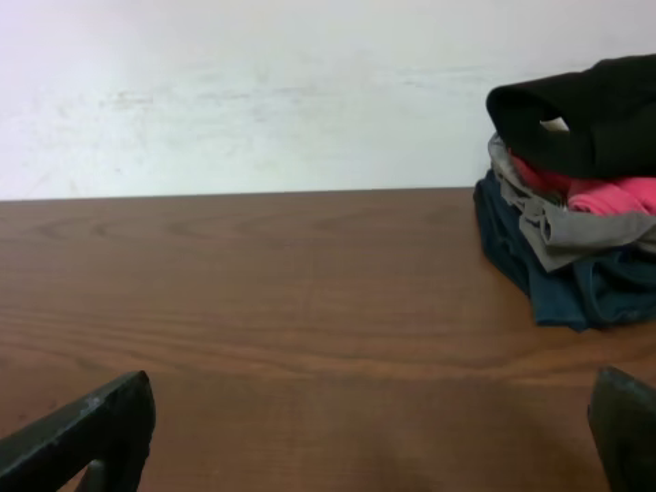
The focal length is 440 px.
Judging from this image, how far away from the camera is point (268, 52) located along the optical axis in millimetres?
561

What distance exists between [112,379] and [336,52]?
0.427 metres

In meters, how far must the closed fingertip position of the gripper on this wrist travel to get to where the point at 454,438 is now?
0.213

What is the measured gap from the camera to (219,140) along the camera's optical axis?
0.637 metres

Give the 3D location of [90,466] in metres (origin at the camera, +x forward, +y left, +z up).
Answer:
(0.088, 0.044, -0.042)

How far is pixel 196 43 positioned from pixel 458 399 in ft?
1.716

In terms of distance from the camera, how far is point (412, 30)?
20.20 inches

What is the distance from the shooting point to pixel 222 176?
0.666 meters

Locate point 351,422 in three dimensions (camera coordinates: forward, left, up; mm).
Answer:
(296, -17, -118)

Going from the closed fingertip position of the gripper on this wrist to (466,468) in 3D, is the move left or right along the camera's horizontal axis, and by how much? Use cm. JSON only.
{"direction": "right", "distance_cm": 7.4}

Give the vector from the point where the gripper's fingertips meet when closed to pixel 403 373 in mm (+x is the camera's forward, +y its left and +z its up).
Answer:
(233, -49, -61)

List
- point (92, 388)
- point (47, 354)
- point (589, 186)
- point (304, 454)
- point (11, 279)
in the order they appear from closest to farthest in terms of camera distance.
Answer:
point (304, 454) → point (589, 186) → point (92, 388) → point (47, 354) → point (11, 279)

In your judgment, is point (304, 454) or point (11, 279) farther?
point (11, 279)

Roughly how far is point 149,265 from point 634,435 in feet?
1.682

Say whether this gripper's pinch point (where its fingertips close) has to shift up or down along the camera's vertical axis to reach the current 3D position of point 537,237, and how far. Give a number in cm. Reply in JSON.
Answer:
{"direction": "up", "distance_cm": 4.1}

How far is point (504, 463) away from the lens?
0.835 ft

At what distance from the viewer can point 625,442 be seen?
0.252 feet

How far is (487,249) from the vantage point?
1.454ft

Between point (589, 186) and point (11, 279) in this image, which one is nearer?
point (589, 186)

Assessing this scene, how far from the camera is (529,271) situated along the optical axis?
0.360 meters

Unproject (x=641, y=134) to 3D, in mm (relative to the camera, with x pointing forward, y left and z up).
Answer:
(303, -230, 82)

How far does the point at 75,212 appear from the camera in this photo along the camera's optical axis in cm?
68.7

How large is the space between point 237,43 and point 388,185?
267 mm

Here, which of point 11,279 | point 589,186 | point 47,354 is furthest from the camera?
point 11,279

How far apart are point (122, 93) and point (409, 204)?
0.421 meters

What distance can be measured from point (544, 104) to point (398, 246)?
0.663 ft
